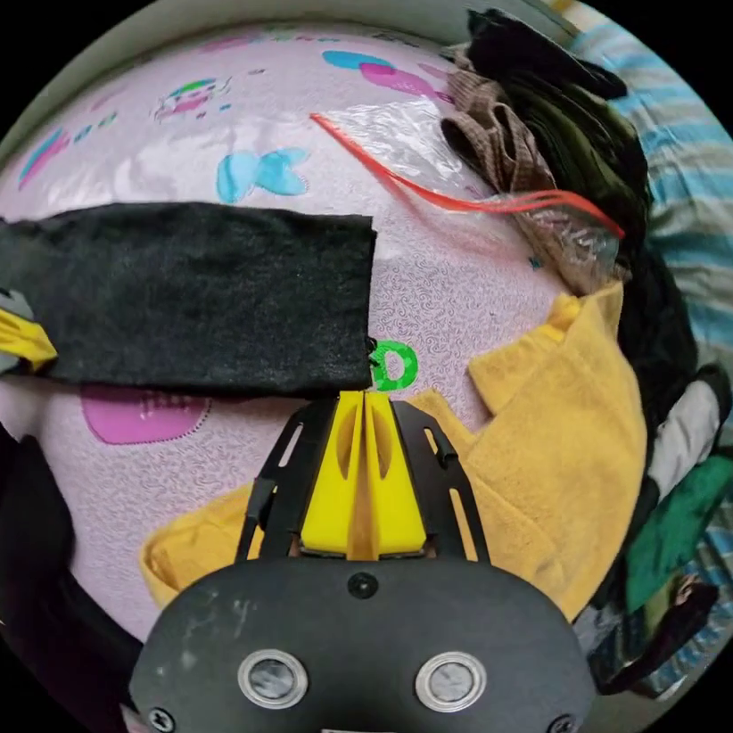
Determine the distance from the point at (x=267, y=349) to the point at (x=343, y=326). (in m) Roughly 0.063m.
Give me the depth of the point at (x=267, y=349). (in m) Roughly 0.180m.
Given the point at (x=497, y=287) and the point at (x=497, y=549), return the one closer to the camera. The point at (x=497, y=549).
How far are the point at (x=497, y=549) and the point at (x=152, y=372) from each other (m)? Roughly 0.289m.
Give me the direct distance from the point at (x=337, y=500) to the point at (x=497, y=287). (in m) Roughly 0.293m.
camera distance: the point at (x=337, y=500) less than the point at (x=343, y=326)? Yes.
Does the camera see the point at (x=152, y=372) from a shorter distance than the point at (x=386, y=177)? Yes.
